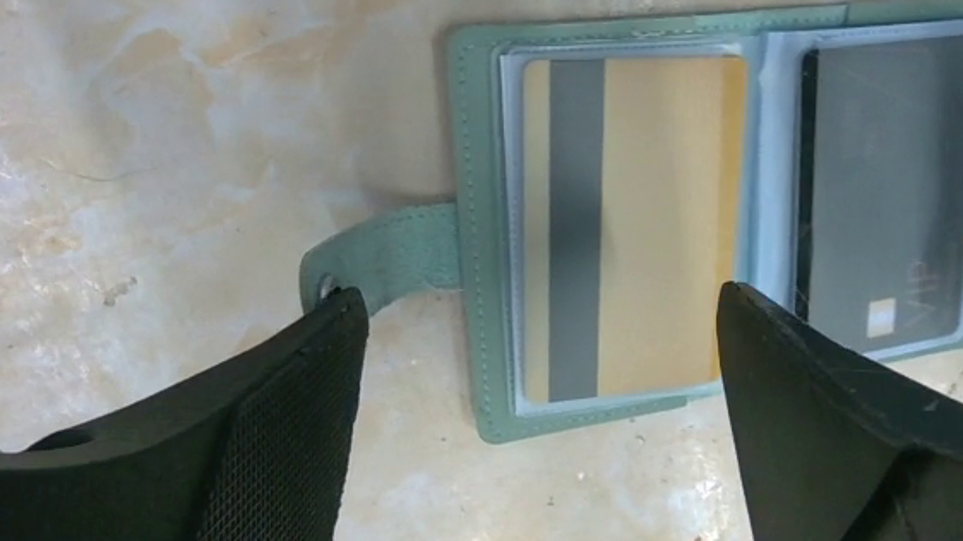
If the photo were rotated 90 degrees clockwise, would the gold card @ 665,223 appear below or above the dark grey card @ 888,189?
Answer:
above
If the gold card @ 665,223 is pushed straight away from the dark grey card @ 888,189, which way does the gold card @ 665,223 slide in the image, right or left?
Answer:
left
